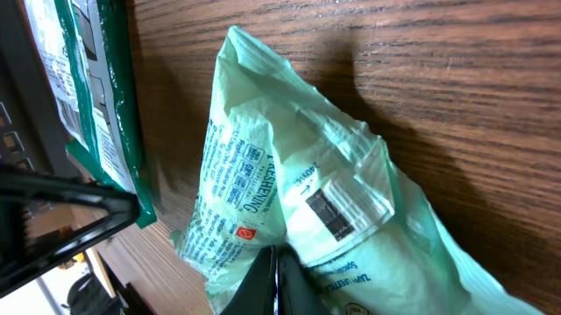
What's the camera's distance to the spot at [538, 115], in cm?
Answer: 4.8 centimeters
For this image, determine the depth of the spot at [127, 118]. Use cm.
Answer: 16.0 centimeters
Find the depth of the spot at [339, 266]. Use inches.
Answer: 2.4 inches
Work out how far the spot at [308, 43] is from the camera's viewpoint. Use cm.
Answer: 7.4 centimeters
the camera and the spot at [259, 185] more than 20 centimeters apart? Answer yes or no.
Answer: No
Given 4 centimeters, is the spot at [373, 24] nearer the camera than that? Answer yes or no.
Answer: No
